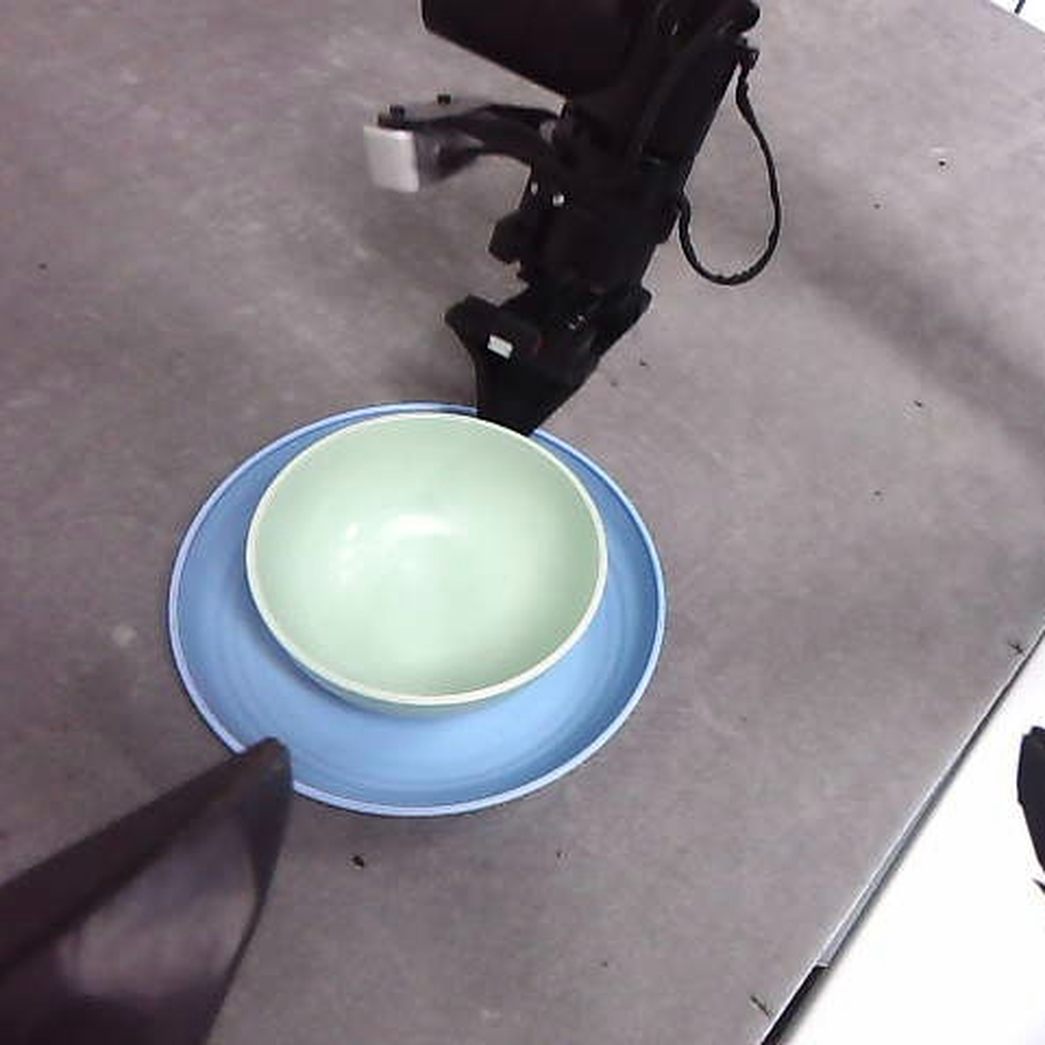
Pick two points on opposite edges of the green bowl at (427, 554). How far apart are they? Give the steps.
Real size ≈ 14.3 cm
Edge pixels: (250, 580), (605, 540)
Size in pixels = √((605 − 250)² + (580 − 540)²) = 357 px
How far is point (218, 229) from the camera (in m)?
0.548
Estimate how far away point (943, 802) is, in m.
0.437
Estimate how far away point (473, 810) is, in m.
0.393
